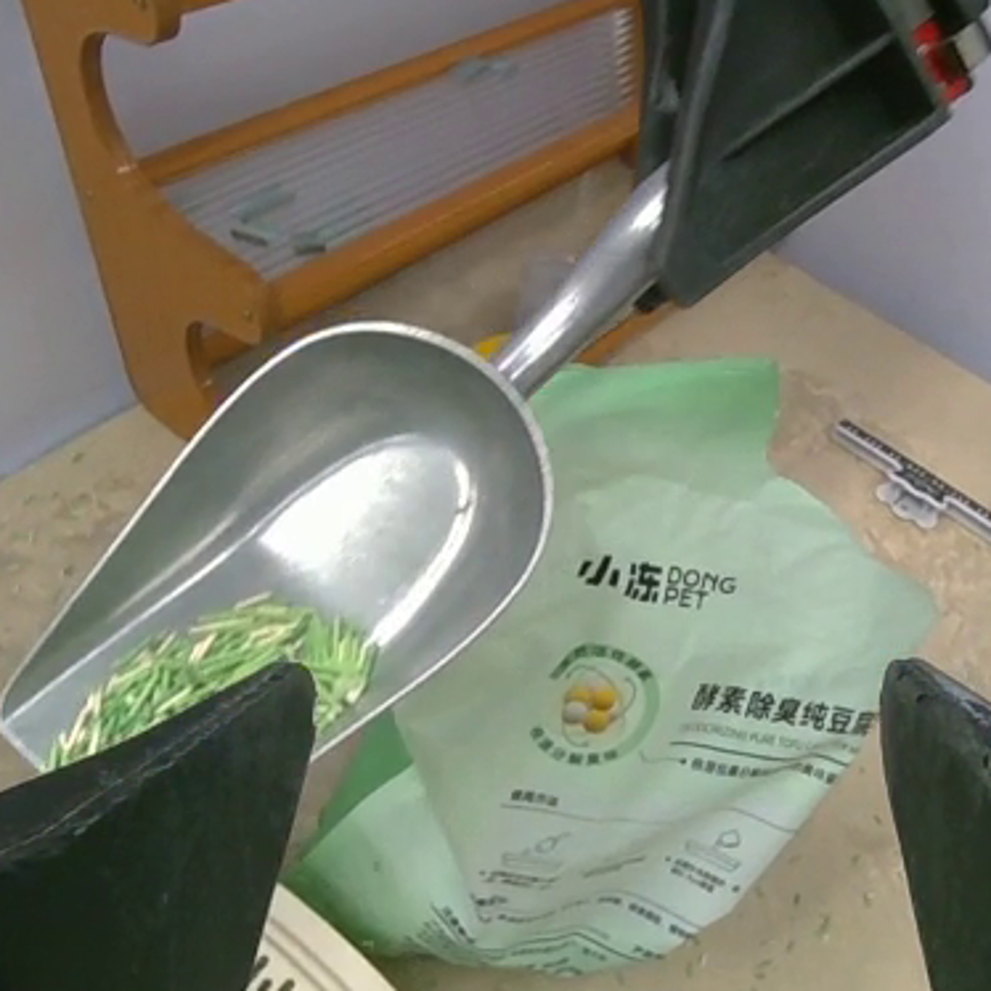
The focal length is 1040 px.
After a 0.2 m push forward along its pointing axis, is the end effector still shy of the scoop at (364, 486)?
no
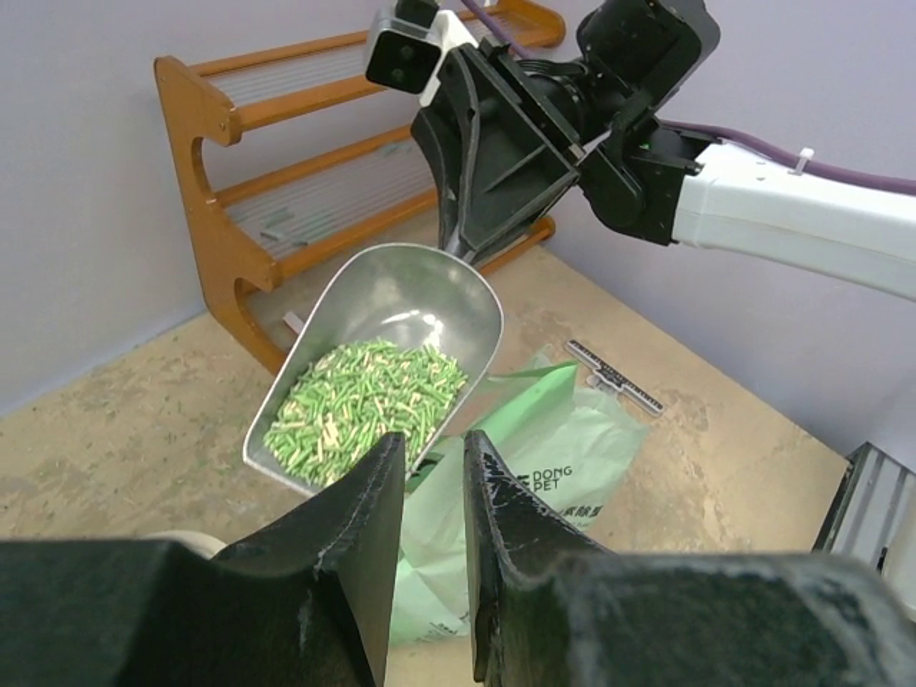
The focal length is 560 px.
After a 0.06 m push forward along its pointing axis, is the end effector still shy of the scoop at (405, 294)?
yes
